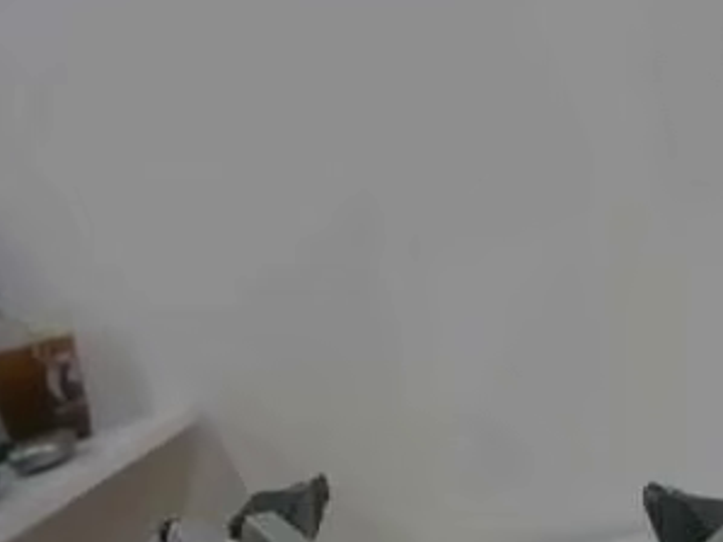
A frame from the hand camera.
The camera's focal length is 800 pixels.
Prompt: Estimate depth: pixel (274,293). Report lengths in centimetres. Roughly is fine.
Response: 75 centimetres or so.

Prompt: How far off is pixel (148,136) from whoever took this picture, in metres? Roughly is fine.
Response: Roughly 0.78 metres from the viewpoint.

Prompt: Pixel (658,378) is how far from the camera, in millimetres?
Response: That's 653 millimetres.

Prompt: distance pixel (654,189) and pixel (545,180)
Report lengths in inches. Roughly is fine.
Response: It comes to 4 inches.

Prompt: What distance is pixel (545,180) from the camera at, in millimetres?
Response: The depth is 670 millimetres.

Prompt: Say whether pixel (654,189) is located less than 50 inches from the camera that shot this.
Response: Yes.

